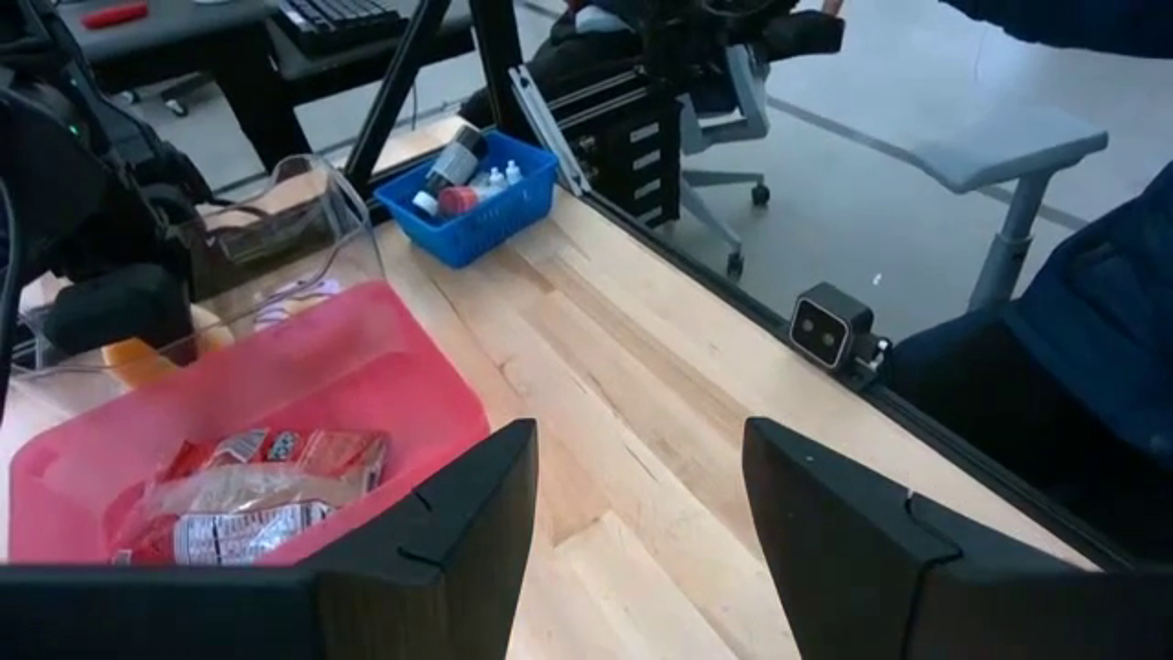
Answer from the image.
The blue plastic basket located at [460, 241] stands 2.0 inches high.
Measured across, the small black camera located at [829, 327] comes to 2.1 inches.
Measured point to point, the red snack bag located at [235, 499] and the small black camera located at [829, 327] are 15.4 inches apart.
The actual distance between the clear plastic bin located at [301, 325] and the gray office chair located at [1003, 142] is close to 27.5 inches.
